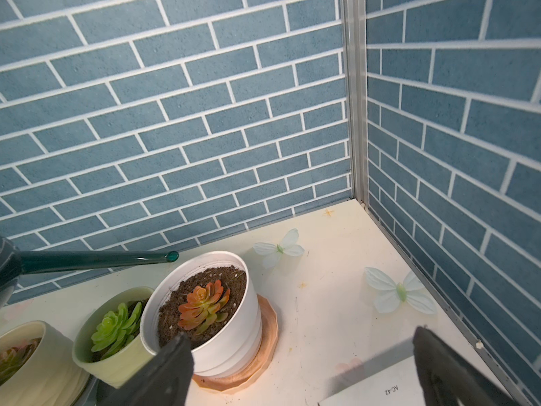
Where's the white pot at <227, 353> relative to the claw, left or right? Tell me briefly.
Left!
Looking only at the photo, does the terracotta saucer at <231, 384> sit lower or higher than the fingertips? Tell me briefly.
The terracotta saucer at <231, 384> is lower in the photo.
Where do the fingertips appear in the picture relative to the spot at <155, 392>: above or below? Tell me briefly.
The fingertips appear above the spot at <155, 392> in the picture.
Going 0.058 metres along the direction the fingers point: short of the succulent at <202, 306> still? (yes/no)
yes
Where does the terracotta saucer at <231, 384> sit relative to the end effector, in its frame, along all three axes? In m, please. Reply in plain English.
0.09 metres to the left, 0.24 metres down and 0.11 metres forward in the hand's frame.
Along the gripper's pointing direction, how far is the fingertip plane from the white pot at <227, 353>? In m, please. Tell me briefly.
Approx. 0.10 metres.
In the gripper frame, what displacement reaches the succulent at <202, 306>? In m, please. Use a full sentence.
It's 0.12 metres to the left, 0.13 metres down and 0.14 metres forward.
